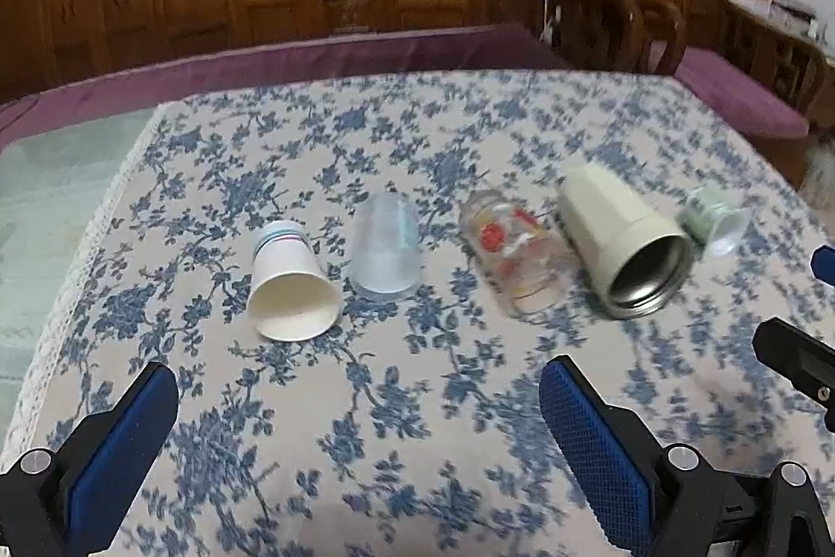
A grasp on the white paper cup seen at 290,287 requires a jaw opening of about 6.4 cm.
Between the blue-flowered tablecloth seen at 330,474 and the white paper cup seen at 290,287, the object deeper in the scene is the white paper cup.
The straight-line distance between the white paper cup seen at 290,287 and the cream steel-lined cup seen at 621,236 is 25.8 cm.
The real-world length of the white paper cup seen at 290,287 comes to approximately 9.0 cm.
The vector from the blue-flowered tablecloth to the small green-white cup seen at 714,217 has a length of 42.6 cm.
